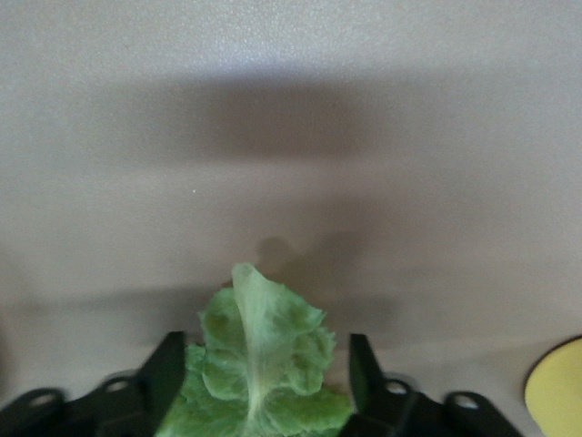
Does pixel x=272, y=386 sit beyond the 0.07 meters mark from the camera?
yep

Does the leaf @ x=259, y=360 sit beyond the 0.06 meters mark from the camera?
yep

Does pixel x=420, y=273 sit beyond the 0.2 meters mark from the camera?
nope

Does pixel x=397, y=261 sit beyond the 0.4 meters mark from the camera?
nope

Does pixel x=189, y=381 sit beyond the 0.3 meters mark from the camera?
nope

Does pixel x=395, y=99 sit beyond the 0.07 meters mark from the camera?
yep

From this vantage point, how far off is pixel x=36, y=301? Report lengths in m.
0.164 meters

